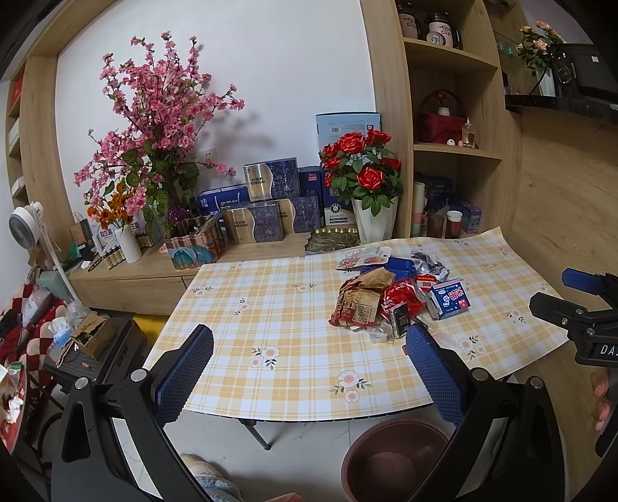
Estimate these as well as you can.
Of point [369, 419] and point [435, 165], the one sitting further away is point [435, 165].
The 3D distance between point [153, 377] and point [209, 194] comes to forty-three inches.
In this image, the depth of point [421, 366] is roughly four inches.
